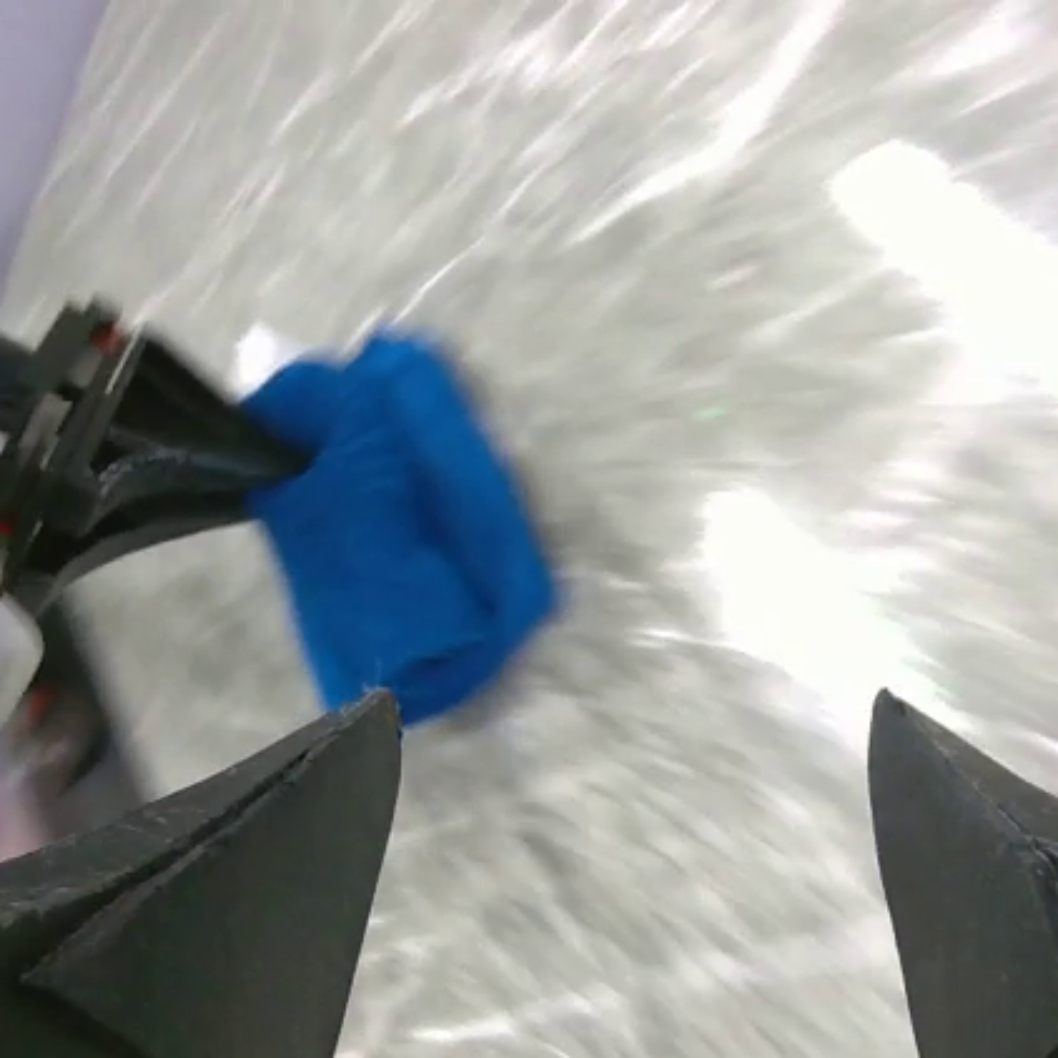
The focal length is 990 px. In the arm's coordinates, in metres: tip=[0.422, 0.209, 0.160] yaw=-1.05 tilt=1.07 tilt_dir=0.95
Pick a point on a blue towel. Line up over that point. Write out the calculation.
Blue towel: at (412, 562)
Where the gripper would land: (978, 686)
Error right in the image ≈ -0.199 m
Error up in the image ≈ 0.041 m
Image right, in the arm's axes = (cos(yaw), sin(yaw)) = (cos(-1.05), sin(-1.05)) = (0.498, -0.867)
Image up, in the arm's axes = (-sin(yaw), cos(yaw)) = (0.867, 0.498)
Move = error right × image right + error up × image up = -0.199 × (0.498, -0.867) + 0.041 × (0.867, 0.498) = (-0.064, 0.193) m
Target = tip + move = (0.422, 0.209) + (-0.064, 0.193) = (0.358, 0.402) m
Length of the move = √((-0.064)² + 0.193²) = 0.203 m
Lined up to begin with (within 0.02 m)? 0.203 ≥ 0.02, so no
